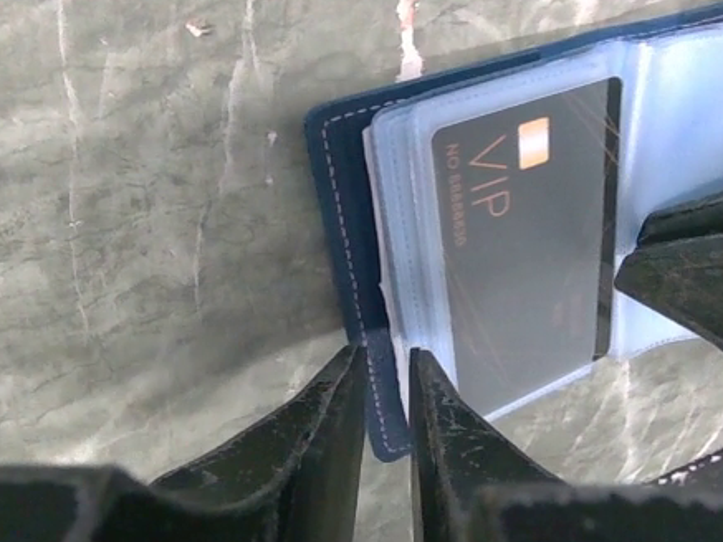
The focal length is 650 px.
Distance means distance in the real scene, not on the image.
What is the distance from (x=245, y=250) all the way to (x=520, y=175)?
0.065 meters

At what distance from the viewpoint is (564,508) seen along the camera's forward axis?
34 millimetres

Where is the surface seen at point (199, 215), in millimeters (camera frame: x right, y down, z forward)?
(-34, -12, 138)

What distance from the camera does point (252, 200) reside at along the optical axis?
0.142m

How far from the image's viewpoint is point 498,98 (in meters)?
0.140

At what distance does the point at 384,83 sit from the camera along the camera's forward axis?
14.2 cm

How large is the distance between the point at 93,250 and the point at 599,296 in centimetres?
13.0

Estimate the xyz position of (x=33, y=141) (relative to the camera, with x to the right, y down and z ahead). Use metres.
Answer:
(-0.059, -0.023, 0.121)

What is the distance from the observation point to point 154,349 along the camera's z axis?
0.483ft

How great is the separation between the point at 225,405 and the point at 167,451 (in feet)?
0.058

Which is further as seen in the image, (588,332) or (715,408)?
(715,408)

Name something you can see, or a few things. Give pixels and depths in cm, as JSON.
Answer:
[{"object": "VIP card", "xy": [530, 263], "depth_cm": 16.3}]

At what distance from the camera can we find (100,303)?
0.138 metres

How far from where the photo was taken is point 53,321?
13.6 cm

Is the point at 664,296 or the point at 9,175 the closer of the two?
the point at 9,175

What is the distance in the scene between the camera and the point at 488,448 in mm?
90

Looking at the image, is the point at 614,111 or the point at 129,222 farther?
the point at 614,111

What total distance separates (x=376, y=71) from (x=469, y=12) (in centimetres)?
2.5
